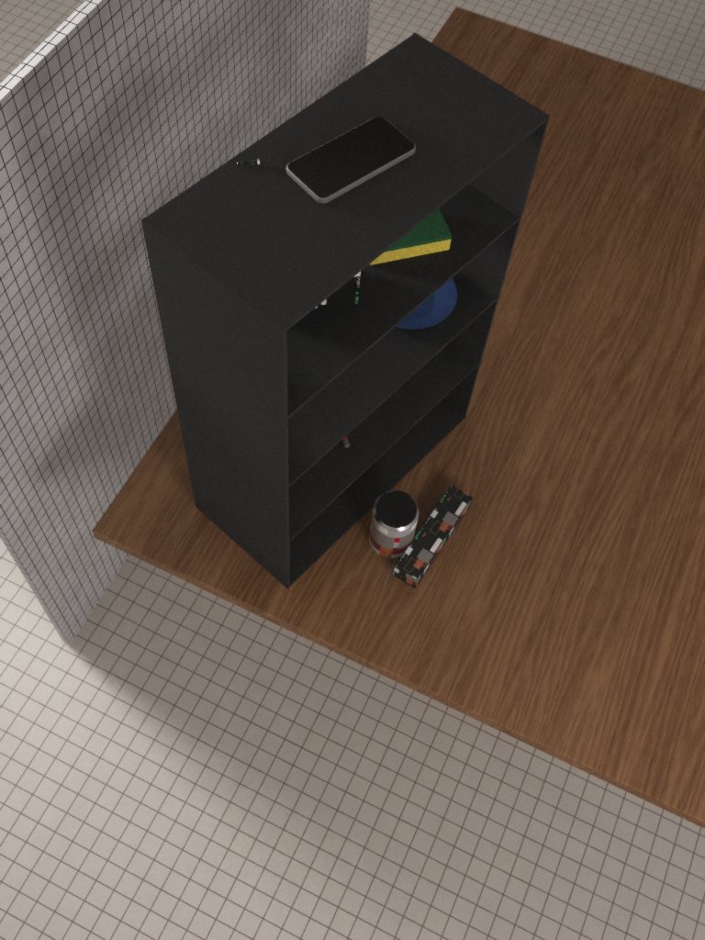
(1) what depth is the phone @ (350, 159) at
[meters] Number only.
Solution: 1.12
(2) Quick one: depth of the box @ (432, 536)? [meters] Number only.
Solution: 1.61
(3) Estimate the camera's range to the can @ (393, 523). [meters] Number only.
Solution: 1.54
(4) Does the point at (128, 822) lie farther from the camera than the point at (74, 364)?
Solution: Yes
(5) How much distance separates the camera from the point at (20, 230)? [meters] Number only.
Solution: 1.50
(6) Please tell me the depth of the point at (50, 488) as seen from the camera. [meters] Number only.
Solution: 1.94
